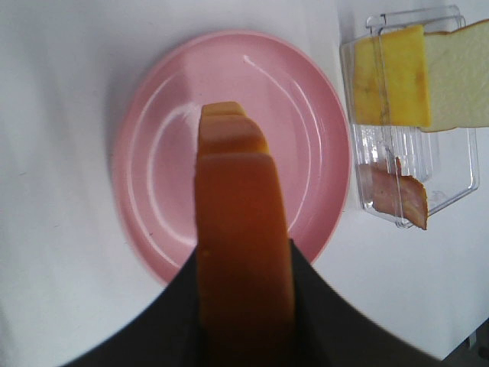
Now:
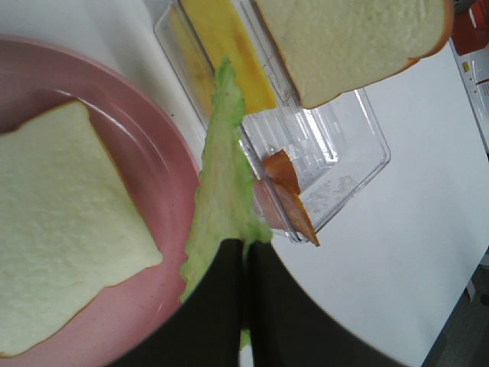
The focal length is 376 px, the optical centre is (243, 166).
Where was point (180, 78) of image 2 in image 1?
[347, 86]
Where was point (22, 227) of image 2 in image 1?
hidden
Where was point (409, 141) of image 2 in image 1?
[486, 179]
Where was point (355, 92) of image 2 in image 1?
[467, 129]
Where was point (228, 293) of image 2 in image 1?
on the gripper
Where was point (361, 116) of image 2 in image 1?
[463, 148]
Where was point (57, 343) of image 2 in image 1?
hidden
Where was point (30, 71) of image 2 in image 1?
[275, 62]
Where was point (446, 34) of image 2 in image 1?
out of view
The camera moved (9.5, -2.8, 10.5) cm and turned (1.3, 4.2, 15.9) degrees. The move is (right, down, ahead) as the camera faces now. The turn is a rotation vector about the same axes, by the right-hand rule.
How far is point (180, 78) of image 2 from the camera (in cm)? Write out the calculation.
Match in image 1: (347, 86)
Lens distortion: small
Without the rotation = (347, 86) rotated by (-1.3, -4.2, -15.9) degrees = (294, 75)
Parallax in x = 294 - 180 = 114 px
Pixels from centre = 294 - 243 = 51 px
Depth = (focal length * move right - pixels from centre * move ahead) / parallax = (376 * 9.5 - 51 * 10.5) / 114 = (3572 - 535.5) / 114 = 3036.5 / 114 = 26.6 cm
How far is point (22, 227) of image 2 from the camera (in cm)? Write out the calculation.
Match in image 1: hidden, so can't triangulate
Depth by eye ≈ 18.7 cm
